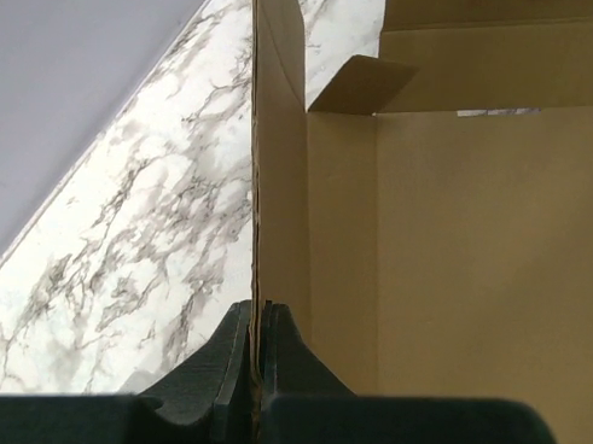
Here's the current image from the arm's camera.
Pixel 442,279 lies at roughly 34.8cm from the camera.
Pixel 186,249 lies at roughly 50.8cm from the camera.
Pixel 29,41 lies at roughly 47.1cm from the camera.
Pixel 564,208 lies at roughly 34.0cm from the camera.
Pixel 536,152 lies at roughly 34.3cm from the camera.
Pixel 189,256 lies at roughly 50.5cm from the camera.
